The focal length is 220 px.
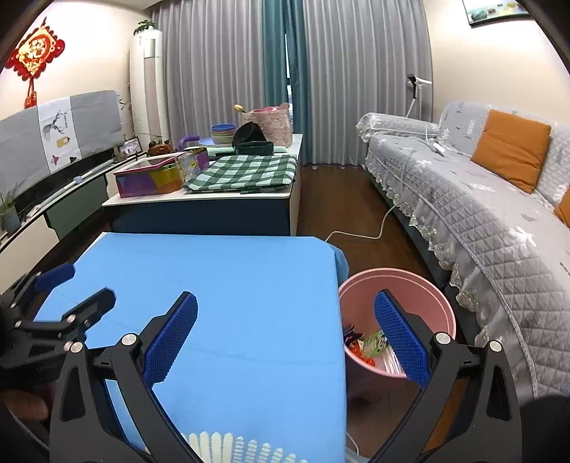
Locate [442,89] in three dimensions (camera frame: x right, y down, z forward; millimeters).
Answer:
(1533, -1397, 1347)

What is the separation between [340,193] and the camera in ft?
4.960

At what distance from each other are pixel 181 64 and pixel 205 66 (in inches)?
11.91

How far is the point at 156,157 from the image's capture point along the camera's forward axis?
1.890 feet

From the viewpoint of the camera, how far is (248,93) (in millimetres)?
1858

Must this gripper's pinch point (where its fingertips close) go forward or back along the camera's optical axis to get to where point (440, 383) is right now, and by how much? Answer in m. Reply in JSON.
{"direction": "back", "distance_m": 0.088}

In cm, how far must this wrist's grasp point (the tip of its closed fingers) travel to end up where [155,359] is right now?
8.4

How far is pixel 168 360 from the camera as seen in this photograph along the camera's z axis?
0.071 metres

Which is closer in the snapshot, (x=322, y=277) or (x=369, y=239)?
(x=322, y=277)

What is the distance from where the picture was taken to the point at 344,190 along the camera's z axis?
156.6 centimetres

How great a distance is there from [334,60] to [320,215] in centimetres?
165.7

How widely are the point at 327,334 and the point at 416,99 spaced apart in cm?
229.2

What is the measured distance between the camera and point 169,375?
0.723ft

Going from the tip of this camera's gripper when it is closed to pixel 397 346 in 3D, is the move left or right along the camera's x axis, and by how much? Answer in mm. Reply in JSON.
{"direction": "right", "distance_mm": 49}

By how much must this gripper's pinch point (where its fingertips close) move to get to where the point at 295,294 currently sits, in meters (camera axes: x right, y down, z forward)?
(0.017, 0.064, 0.222)

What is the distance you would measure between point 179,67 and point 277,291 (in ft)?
8.484

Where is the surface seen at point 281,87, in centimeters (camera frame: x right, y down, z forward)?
(-3.5, -142.4, 179.2)

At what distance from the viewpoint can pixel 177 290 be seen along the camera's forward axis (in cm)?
36.1

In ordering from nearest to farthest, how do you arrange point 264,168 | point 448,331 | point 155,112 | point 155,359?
point 155,359 < point 448,331 < point 264,168 < point 155,112

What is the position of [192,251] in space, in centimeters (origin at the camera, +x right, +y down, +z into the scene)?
(-20.6, 3.9, 45.8)

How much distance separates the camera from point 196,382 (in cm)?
21.8

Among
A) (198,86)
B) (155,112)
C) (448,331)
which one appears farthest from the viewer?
(198,86)

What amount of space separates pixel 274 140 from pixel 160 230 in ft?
2.089

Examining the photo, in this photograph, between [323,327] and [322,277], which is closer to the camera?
[323,327]

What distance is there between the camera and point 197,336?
282 millimetres

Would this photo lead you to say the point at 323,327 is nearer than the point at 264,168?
Yes

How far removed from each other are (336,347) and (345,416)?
0.101 meters
